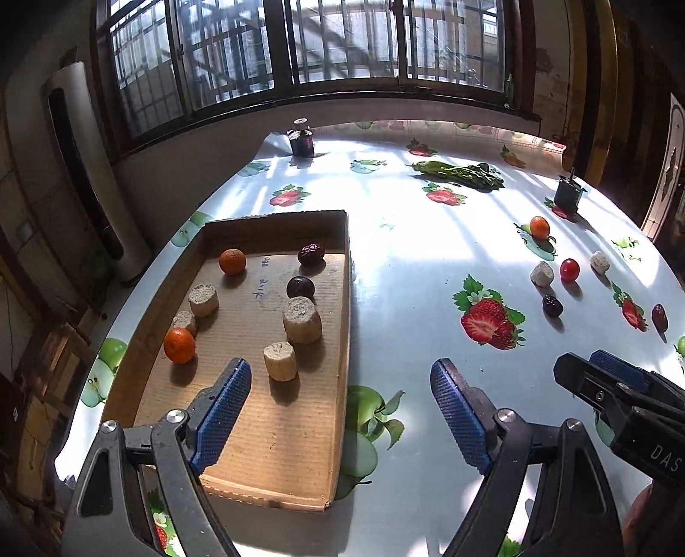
> How much distance separates the camera from pixel (218, 410)?
7.8cm.
> Along the viewing direction, how far away is pixel (122, 250)?
131.4cm.
> dist pixel (218, 410) to pixel (140, 309)?
26.1cm.
> Tell me the distance between the camera and pixel (323, 82).
105.0cm.
